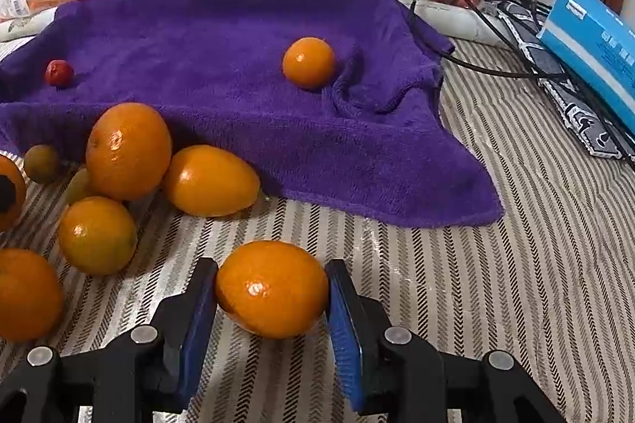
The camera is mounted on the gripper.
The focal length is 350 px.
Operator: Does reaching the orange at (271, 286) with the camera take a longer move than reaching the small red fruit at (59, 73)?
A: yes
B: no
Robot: B: no
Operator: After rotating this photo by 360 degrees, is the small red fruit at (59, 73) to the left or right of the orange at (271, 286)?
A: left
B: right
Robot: A: left
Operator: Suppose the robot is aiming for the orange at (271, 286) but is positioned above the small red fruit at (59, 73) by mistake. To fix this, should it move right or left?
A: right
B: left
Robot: A: right
